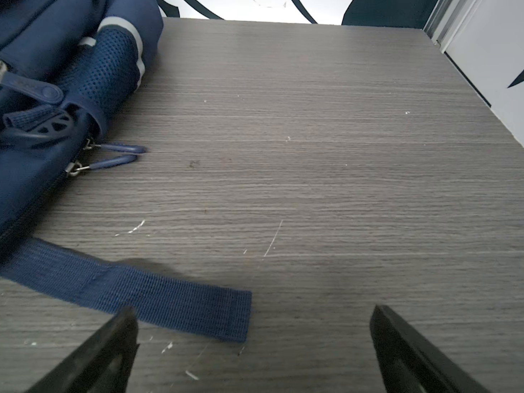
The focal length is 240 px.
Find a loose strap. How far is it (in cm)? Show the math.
Position in the image: (151, 298)
Opposite edges: (8, 260), (249, 320)
Apparent span = sqrt((249 - 8)**2 + (320 - 260)**2) = 248 px
True span ~ 15.0 cm
Distance from the camera = focal length * true span / apparent span = 240 * 15.0 / 248 = 14.5 cm
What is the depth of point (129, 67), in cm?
20.3
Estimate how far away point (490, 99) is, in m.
0.32
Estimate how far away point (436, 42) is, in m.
0.40
